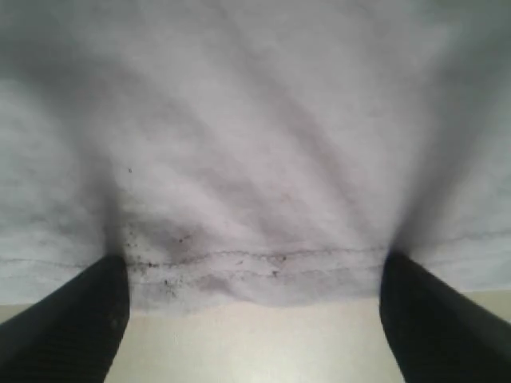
**Question:** Any stitched hem in view? (yes/no)
**Answer:** Yes

